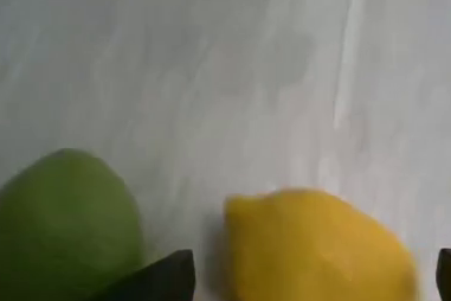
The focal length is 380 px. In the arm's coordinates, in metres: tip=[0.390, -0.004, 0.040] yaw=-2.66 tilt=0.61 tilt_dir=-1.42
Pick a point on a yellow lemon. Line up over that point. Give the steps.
Yellow lemon: pixel (317, 277)
Going straight down, the gripper lands at: (313, 267)
Offset right in the image ≈ 0.002 m
Offset up in the image ≈ -0.003 m
Image right, in the arm's axes = (cos(yaw), sin(yaw)) = (cos(-2.66), sin(-2.66)) = (-0.886, -0.463)
Image up, in the arm's axes = (-sin(yaw), cos(yaw)) = (0.463, -0.886)
Move = offset right × image right + offset up × image up = 0.002 × (-0.886, -0.463) + (-0.003) × (0.463, -0.886) = (-0.003, 0.002) m
Target = tip + move = (0.390, -0.004) + (-0.003, 0.002) = (0.387, -0.002) m
Length of the move = √((-0.003)² + 0.002²) = 0.004 m
Lined up already (within 0.02 m)? 0.004 < 0.02, so yes
